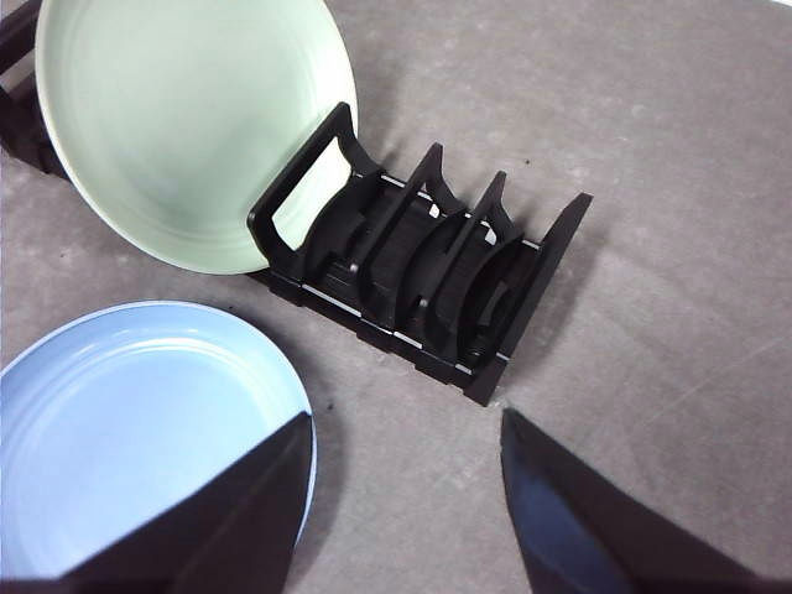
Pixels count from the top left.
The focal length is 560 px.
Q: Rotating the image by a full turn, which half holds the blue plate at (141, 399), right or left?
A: left
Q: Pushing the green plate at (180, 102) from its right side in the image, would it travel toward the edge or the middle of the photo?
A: the edge
